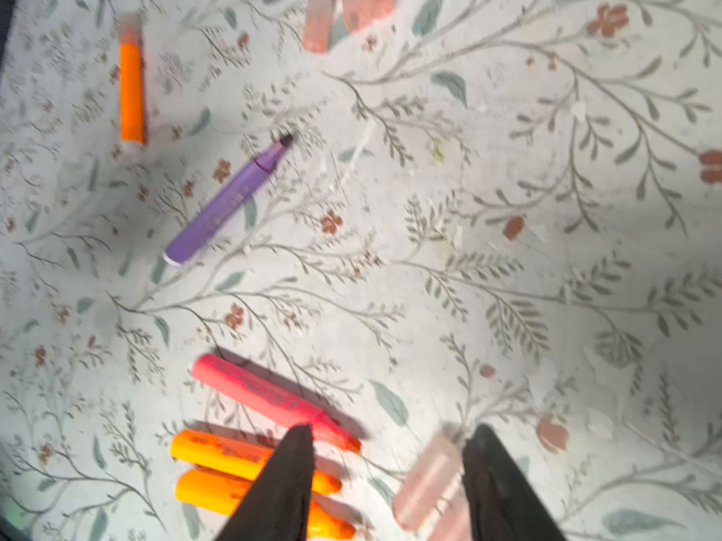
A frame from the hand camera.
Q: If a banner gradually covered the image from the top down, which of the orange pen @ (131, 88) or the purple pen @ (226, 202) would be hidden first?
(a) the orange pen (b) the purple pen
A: (a) the orange pen
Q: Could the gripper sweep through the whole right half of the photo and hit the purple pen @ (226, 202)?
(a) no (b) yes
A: (a) no
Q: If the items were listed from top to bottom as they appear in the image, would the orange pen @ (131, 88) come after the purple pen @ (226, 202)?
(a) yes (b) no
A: (b) no
